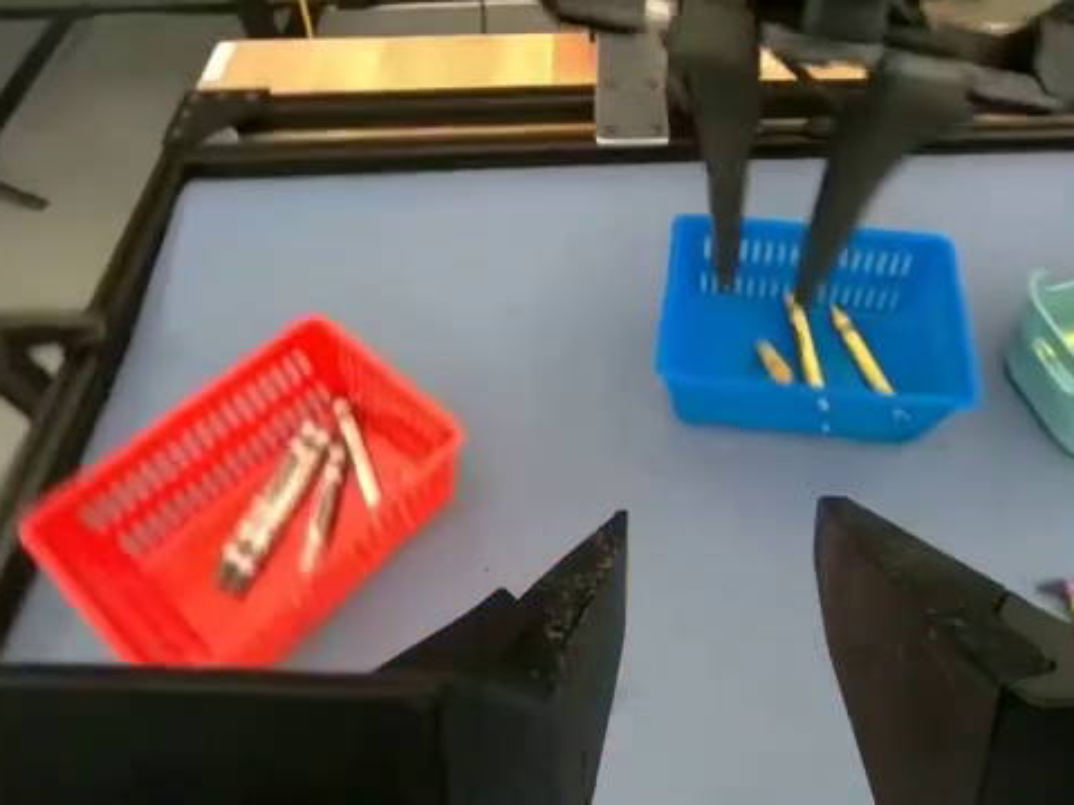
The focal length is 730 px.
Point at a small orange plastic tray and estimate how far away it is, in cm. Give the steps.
Location: (126, 532)
Endpoints: (172, 410), (341, 599)
Size in pixels = √((341 − 172)² + (599 − 410)²) = 254 px
Real size ≈ 11.3 cm
Distance from the camera = focal length × real size / size in pixels = 730 × 11.3 / 254 = 32.5 cm
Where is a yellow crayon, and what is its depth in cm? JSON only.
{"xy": [844, 324], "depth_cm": 41.6}
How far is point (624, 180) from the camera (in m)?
0.49
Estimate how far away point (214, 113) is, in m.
0.50
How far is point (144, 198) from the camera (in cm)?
45.9
